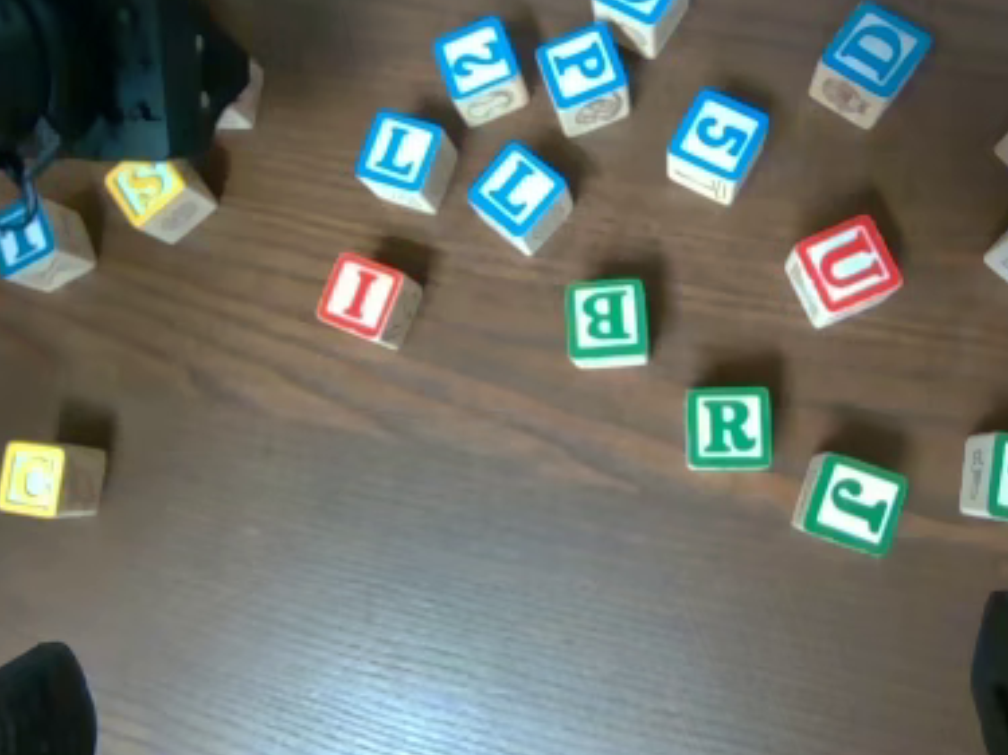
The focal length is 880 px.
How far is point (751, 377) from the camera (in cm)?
35.3
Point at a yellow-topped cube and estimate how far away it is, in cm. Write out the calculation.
Location: (55, 471)
Edges: (47, 515), (56, 443)
Size in pixels = sqrt((56 - 47)^2 + (515 - 443)^2) = 73 px
Actual size: about 3.1 cm
Distance = focal length * actual size / size in pixels = 880 * 3.1 / 73 = 37.4 cm
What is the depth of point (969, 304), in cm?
34.1
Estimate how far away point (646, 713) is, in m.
0.345
